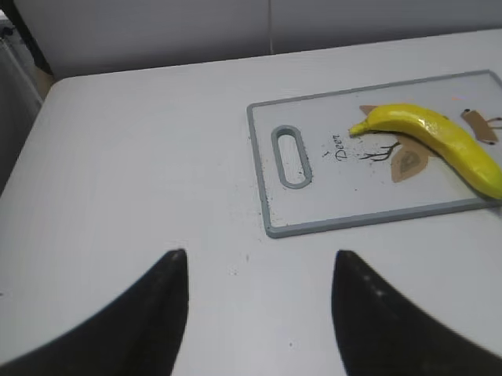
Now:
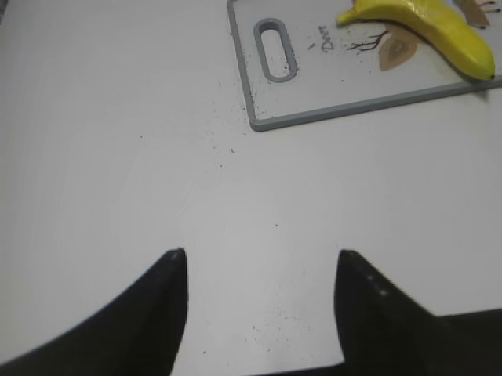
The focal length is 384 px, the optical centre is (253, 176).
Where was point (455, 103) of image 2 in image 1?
[469, 219]
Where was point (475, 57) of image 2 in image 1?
[487, 177]
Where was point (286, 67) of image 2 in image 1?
[301, 173]
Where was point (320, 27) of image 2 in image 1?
[334, 136]
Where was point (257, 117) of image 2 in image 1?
[272, 224]
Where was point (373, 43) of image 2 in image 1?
[385, 154]
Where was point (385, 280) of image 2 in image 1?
on the gripper
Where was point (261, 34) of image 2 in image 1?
[278, 139]
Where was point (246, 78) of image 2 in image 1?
[263, 183]
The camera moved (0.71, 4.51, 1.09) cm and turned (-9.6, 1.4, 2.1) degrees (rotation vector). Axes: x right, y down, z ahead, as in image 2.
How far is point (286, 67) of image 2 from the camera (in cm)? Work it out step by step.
Same point in image 1: (301, 173)
Lens distortion: small
Without the rotation = (301, 173) rotated by (9.6, -1.4, -2.1) degrees = (291, 106)
Parallax in y = 106 - 67 = 39 px
Pixels from centre = 106 - 176 = -70 px
Depth = (focal length * move down - pixels from centre * move ahead) / parallax = (384 * 4.51 - (-70) * 1.09) / 39 = (1731.84 - (-76.3)) / 39 = 1808.14 / 39 = 46.4 cm
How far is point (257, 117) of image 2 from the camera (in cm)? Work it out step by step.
Same point in image 1: (272, 224)
Lens distortion: small
Without the rotation = (272, 224) rotated by (9.6, -1.4, -2.1) degrees = (263, 159)
Parallax in y = 159 - 117 = 42 px
Pixels from centre = 159 - 176 = -17 px
Depth = (focal length * move down - pixels from centre * move ahead) / parallax = (384 * 4.51 - (-17) * 1.09) / 42 = (1731.84 - (-18.53)) / 42 = 1750.37 / 42 = 41.7 cm
